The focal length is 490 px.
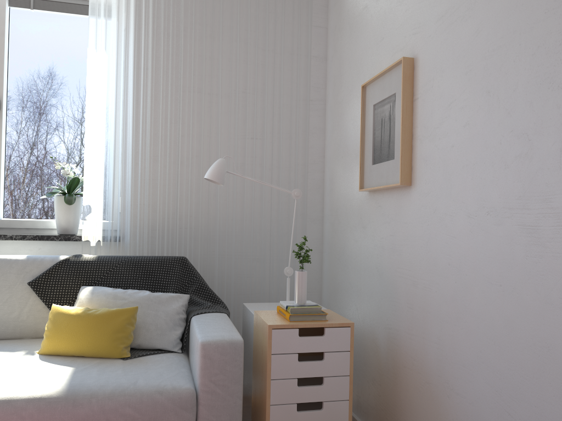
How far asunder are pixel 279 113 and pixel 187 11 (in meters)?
0.78

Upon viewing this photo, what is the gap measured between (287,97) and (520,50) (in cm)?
168

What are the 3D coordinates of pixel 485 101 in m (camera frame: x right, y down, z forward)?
(0.65, -0.37, 1.54)

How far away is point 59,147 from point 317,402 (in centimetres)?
210

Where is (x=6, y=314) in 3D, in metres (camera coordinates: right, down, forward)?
(-1.27, 0.44, 2.26)

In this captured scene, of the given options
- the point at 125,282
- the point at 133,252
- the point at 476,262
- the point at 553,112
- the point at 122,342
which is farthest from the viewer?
the point at 133,252

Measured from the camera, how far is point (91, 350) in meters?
1.95

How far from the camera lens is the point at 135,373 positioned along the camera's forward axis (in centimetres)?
183

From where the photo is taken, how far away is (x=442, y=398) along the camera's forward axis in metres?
1.73

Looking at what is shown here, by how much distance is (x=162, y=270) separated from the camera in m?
2.48

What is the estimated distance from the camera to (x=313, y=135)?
3.05m

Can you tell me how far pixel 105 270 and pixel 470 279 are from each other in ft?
5.59

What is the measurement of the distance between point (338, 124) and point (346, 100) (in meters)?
0.16

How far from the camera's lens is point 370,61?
94.9 inches

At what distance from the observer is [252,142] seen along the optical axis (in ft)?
9.41

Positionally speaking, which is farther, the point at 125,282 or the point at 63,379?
the point at 125,282

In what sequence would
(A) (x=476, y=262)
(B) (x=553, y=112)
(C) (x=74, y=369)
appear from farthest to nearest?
(C) (x=74, y=369) > (A) (x=476, y=262) > (B) (x=553, y=112)

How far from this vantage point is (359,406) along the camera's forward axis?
243 centimetres

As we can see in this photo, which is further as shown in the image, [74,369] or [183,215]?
[183,215]

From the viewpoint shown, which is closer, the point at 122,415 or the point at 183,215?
the point at 122,415

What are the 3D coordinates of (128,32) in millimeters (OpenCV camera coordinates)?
(-846, -1037, 2703)

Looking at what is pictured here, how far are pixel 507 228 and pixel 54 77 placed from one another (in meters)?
2.68

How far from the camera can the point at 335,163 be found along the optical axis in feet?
9.44
